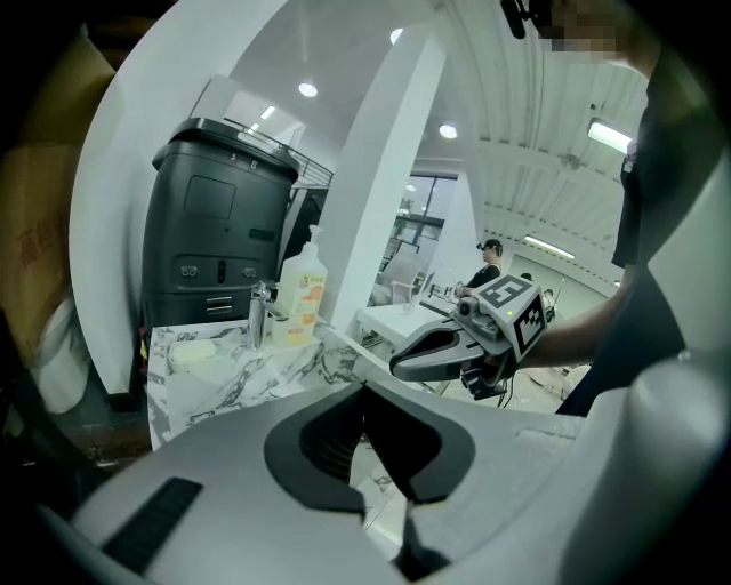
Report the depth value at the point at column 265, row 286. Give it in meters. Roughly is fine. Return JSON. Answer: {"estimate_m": 0.34}
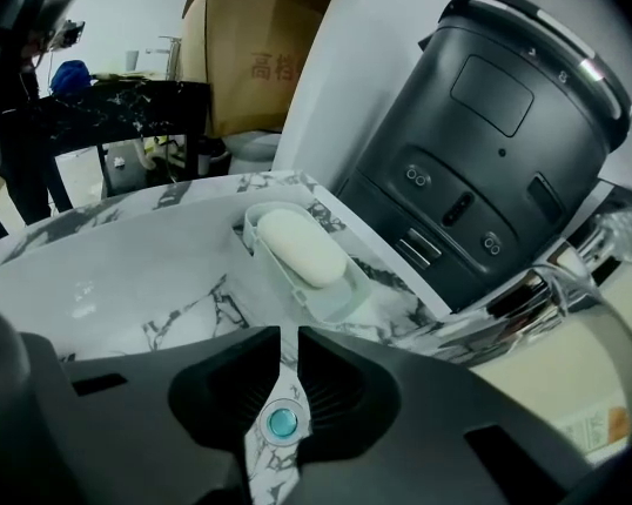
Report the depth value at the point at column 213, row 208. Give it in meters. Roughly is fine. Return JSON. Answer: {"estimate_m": 0.13}
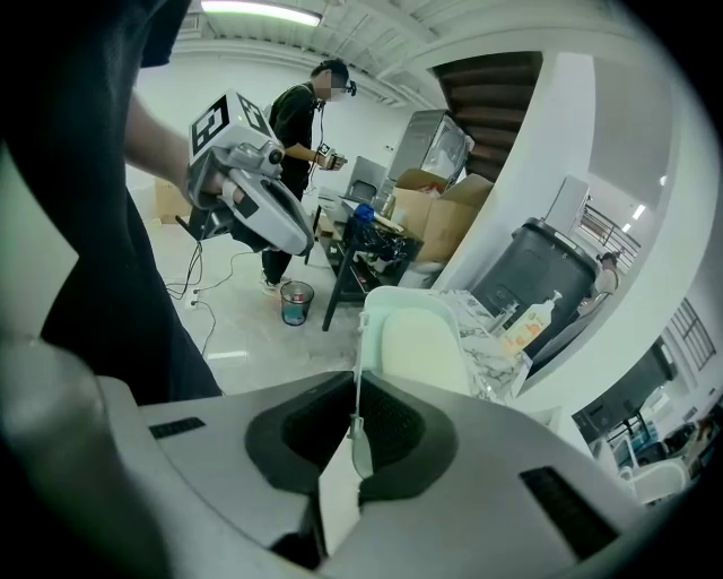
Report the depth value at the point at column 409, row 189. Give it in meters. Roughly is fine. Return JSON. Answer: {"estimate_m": 1.28}
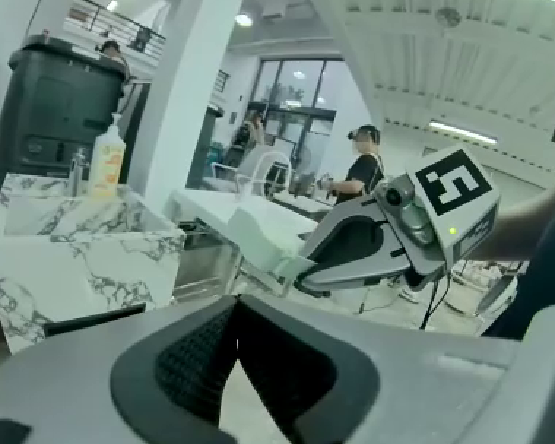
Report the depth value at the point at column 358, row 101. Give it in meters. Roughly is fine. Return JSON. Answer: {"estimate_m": 5.12}
